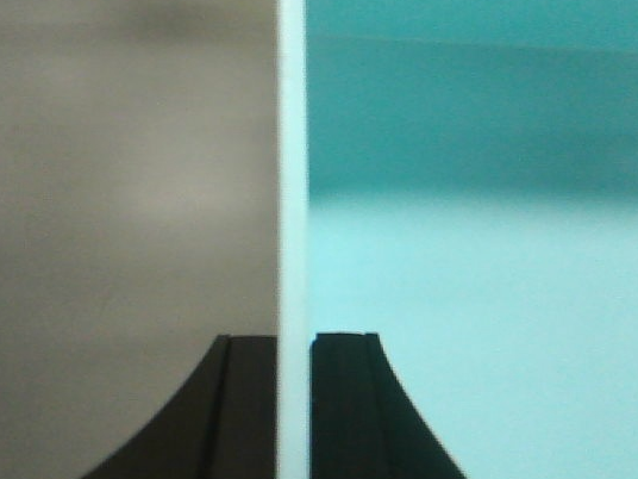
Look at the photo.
Between point (323, 219) and point (357, 340), the one closer to the camera is point (357, 340).
The camera depth at point (408, 423) is 3.5 in.
Point (411, 328) appears at a camera distance of 13.2 in.
Point (260, 425) appears at a camera distance of 3.4 in.
The camera is separated from point (479, 458) by 10.7 in.
